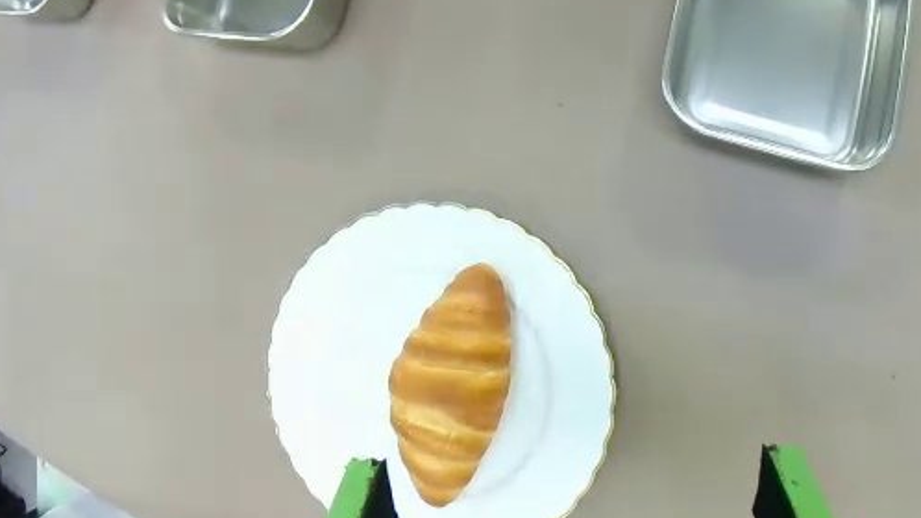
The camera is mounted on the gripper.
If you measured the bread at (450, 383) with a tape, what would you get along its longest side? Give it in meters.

Roughly 0.127m at its longest.

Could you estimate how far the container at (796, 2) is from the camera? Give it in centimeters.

Its depth is about 36.3cm.

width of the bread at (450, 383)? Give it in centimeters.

Close to 6.5cm.

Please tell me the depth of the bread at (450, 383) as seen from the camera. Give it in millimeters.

363mm or so.

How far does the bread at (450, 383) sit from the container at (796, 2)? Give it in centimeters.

Just about 30.6cm.

